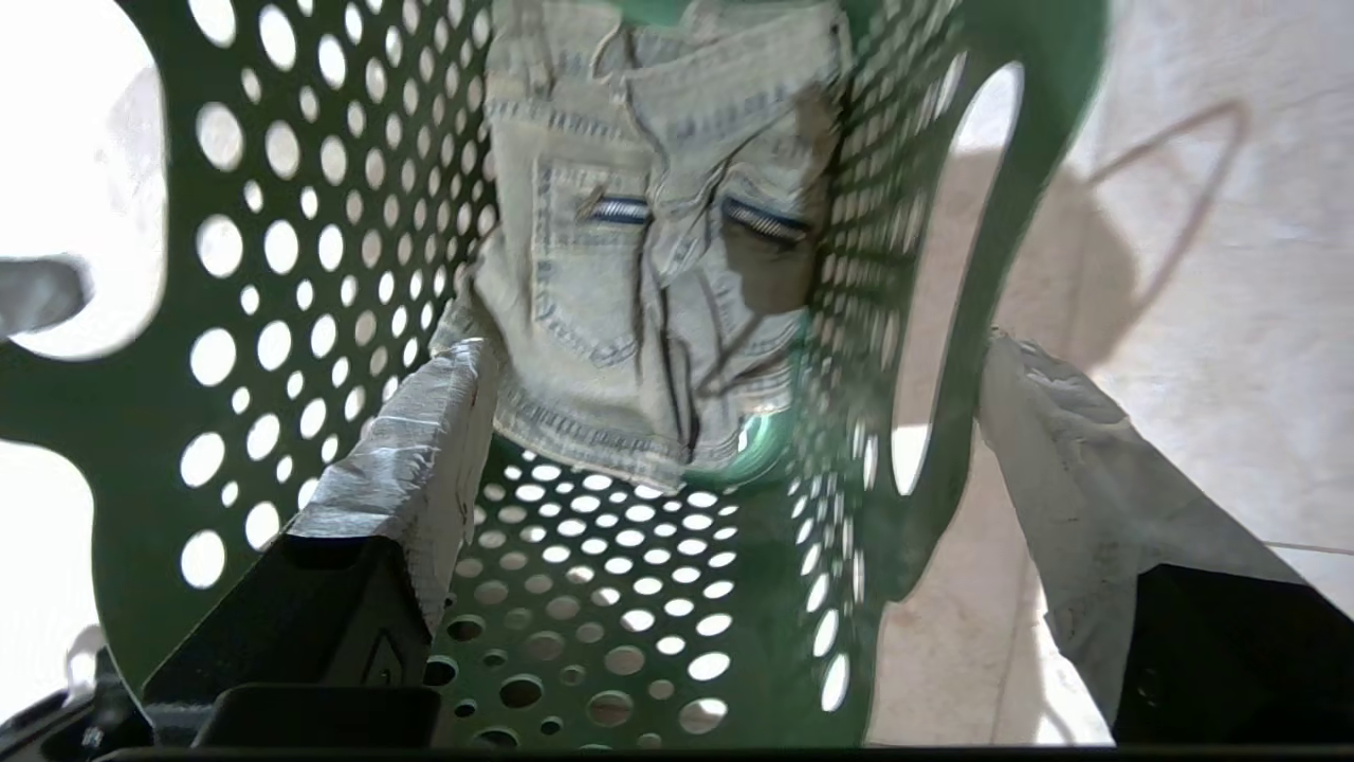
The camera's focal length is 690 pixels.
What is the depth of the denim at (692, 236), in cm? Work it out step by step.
Real size ≈ 19.7 cm
Opposite edges: (499, 202), (811, 258)
Size in pixels = √((811 - 499)² + (258 - 202)²) = 317 px
Depth = focal length × real size / size in pixels = 690 × 19.7 / 317 = 42.9 cm
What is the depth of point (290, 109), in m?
0.270
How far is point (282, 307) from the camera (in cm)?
28.5
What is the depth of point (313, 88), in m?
0.281
